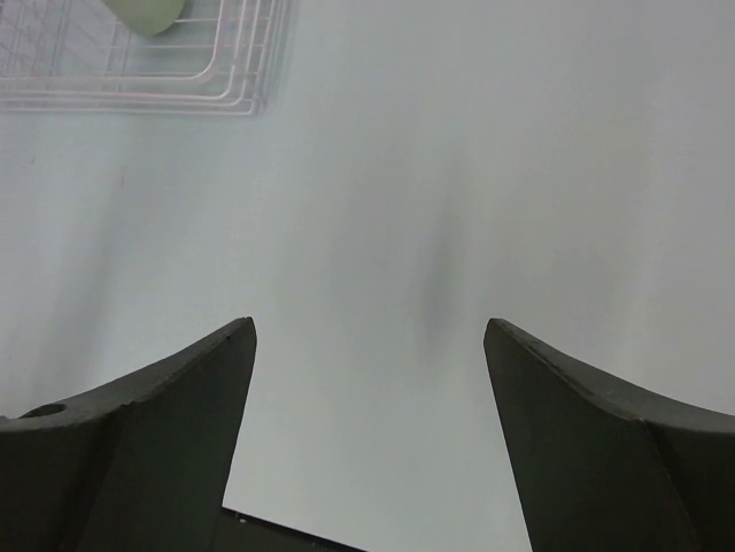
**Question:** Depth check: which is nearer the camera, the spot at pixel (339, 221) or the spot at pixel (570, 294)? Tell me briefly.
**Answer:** The closer one is the spot at pixel (570, 294).

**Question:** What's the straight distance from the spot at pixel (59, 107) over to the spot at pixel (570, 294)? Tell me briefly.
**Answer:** Somewhere around 59.8 cm.

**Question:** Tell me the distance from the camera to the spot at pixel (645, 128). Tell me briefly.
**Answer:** I'd say 36.5 cm.

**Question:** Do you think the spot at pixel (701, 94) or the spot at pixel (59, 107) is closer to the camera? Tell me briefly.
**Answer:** The spot at pixel (701, 94) is closer to the camera.

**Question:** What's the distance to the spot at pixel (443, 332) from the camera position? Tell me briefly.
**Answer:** 39.0 cm from the camera.

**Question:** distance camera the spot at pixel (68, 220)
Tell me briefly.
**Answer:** That's 50.7 cm.

